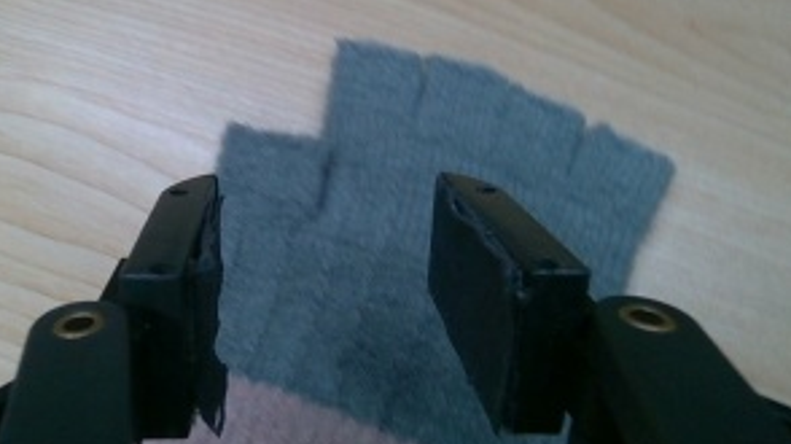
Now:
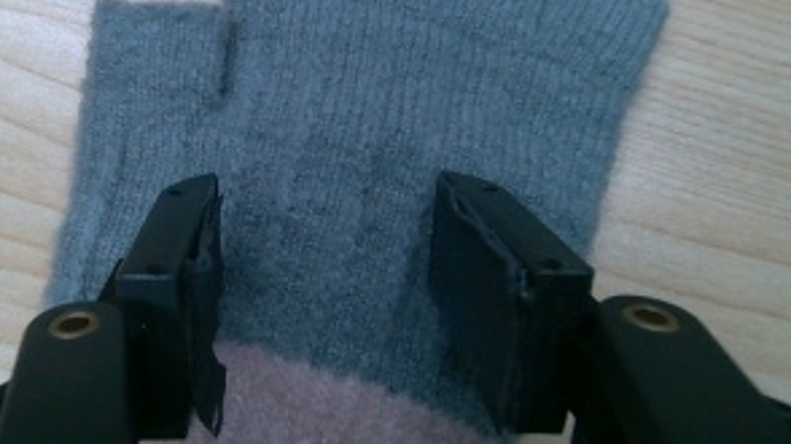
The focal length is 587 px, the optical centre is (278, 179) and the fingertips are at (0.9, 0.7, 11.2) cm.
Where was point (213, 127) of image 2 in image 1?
[310, 232]
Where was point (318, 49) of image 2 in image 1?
[394, 178]
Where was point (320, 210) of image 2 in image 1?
[391, 302]
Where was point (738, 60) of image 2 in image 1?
[735, 214]
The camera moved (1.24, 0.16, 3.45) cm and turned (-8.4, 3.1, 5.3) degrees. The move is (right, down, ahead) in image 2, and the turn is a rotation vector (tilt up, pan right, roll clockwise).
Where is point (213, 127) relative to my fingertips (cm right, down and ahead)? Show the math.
Same point in image 1: (310, 232)
Lens distortion: small
With the camera's turn undone = (310, 232) rotated by (8.4, -3.1, -5.3) degrees = (279, 144)
Disparity in x = 279 - 213 = 66 px
Pixels from centre = 279 - 278 = 1 px
Depth = (focal length * move right - pixels from centre * move ahead) / disparity = (587 * 1.24 - 1 * 3.45) / 66 = (727.88 - 3.45) / 66 = 724.43 / 66 = 11.0 cm
Right of the camera = (x - centre x) * depth / focal length = (213 - 278) * 11.0 / 587 = -1.2 cm
Down from the camera = (y - centre y) * depth / focal length = (127 - 179) * 11.0 / 587 = -1.0 cm
Offset = (right, down, depth) - fingertips = (-1.2, -1.0, 11.0) - (0.9, 0.7, 11.2) = (-2.1, -1.7, -0.2) cm
Between the fingers? maybe
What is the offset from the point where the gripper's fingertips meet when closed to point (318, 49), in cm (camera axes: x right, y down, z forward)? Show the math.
Same point in image 1: (394, 178)
Lens distortion: small
With the camera's turn undone = (394, 178) rotated by (8.4, -3.1, -5.3) degrees = (358, 82)
Disparity in x = 358 - 318 = 40 px
Pixels from centre = 358 - 278 = 80 px
Depth = (focal length * move right - pixels from centre * move ahead) / disparity = (587 * 1.24 - 80 * 3.45) / 40 = (727.88 - 276) / 40 = 451.88 / 40 = 11.3 cm
Right of the camera = (x - centre x) * depth / focal length = (318 - 278) * 11.3 / 587 = 0.8 cm
Down from the camera = (y - centre y) * depth / focal length = (49 - 179) * 11.3 / 587 = -2.5 cm
Offset = (right, down, depth) - fingertips = (0.8, -2.5, 11.3) - (0.9, 0.7, 11.2) = (-0.1, -3.2, 0.1) cm
Between the fingers? no
